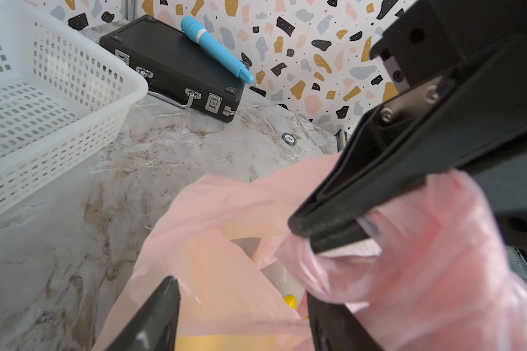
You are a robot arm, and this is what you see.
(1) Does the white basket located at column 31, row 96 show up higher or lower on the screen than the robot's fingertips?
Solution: higher
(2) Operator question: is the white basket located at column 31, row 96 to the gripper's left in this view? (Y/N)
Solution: Y
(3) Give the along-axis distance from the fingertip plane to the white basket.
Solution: 11.7 inches
